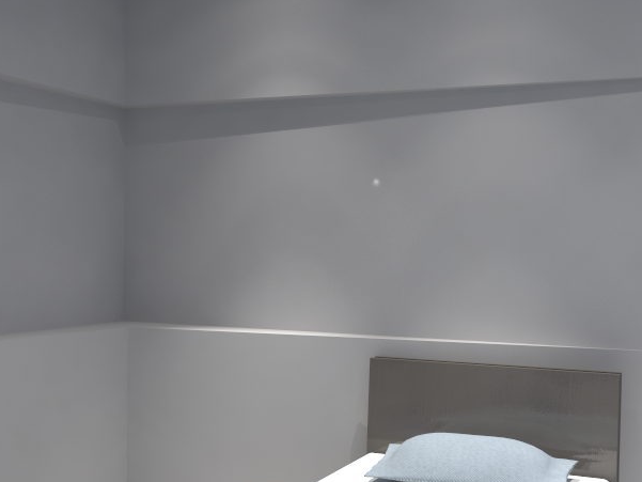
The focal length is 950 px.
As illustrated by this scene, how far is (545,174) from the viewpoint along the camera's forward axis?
4.05 metres

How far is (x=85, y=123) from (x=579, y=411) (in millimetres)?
2634

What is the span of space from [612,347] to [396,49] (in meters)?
1.58

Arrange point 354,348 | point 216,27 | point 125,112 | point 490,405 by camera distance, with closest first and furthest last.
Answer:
point 490,405 < point 354,348 < point 216,27 < point 125,112

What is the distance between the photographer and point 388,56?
426 cm

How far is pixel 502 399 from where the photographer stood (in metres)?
3.88

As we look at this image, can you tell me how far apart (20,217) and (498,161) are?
2.11m

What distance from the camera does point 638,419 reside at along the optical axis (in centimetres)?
388

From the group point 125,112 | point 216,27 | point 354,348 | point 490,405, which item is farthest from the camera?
point 125,112

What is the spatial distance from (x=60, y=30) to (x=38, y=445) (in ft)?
6.05

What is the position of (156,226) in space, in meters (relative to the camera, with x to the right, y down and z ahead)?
(-0.84, -0.08, 4.81)

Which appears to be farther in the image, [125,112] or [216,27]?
[125,112]

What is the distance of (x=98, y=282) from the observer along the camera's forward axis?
469 cm

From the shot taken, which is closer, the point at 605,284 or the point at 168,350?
the point at 605,284

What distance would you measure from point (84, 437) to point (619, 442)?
2309mm

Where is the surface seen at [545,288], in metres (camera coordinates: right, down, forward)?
(0.95, 0.20, 4.04)

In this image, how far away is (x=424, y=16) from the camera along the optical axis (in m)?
4.20

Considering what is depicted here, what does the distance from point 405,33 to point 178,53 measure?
1146 mm

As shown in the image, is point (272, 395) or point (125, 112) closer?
point (272, 395)

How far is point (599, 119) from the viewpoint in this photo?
3964mm

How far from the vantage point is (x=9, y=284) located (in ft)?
13.5

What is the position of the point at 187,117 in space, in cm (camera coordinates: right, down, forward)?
(-67, -62, 474)

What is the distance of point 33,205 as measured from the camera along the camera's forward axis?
425cm
